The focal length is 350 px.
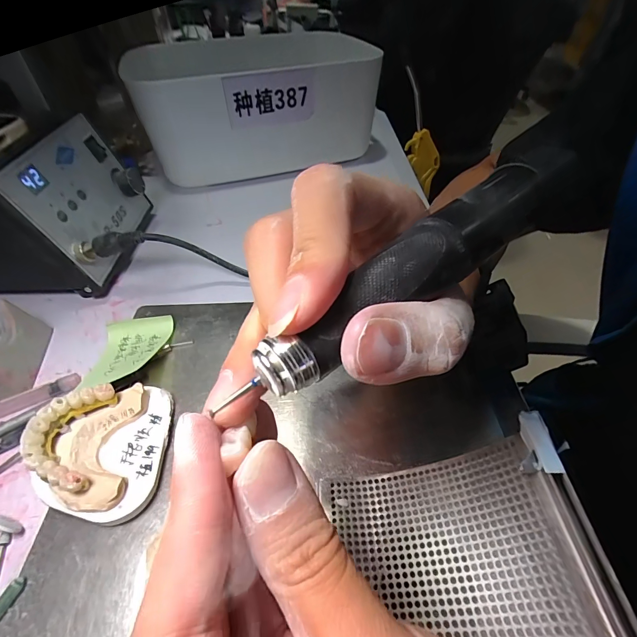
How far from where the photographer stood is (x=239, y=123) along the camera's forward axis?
39.6 cm

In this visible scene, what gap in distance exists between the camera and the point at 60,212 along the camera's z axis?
0.28 m

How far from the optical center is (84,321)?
29.2 centimetres

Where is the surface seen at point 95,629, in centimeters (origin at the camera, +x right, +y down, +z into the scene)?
(-10.2, 14.2, 16.0)

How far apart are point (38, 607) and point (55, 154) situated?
1.008 ft

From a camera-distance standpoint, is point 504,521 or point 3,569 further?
point 3,569

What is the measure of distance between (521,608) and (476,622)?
1.9cm

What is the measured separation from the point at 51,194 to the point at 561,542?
379 millimetres

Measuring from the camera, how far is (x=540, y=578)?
0.13 metres

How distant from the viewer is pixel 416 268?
10.3 cm

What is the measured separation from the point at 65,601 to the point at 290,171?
45.0 centimetres

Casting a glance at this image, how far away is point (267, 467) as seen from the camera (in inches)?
3.48

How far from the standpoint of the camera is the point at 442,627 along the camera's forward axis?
0.14 m

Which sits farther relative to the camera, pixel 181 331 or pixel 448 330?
pixel 181 331

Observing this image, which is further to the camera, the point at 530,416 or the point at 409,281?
the point at 530,416

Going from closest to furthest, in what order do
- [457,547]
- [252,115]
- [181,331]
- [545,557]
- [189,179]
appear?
[545,557]
[457,547]
[181,331]
[252,115]
[189,179]

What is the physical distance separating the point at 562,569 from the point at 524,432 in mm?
48

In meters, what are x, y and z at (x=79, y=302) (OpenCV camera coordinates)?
(-0.210, -0.014, 0.307)

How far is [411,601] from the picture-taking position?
0.505ft

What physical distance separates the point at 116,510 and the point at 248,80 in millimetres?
400

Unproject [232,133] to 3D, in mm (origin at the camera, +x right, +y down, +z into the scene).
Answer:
(-100, -214, 404)

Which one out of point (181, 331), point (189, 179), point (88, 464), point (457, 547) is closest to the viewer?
point (457, 547)

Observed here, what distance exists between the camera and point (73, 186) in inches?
11.58
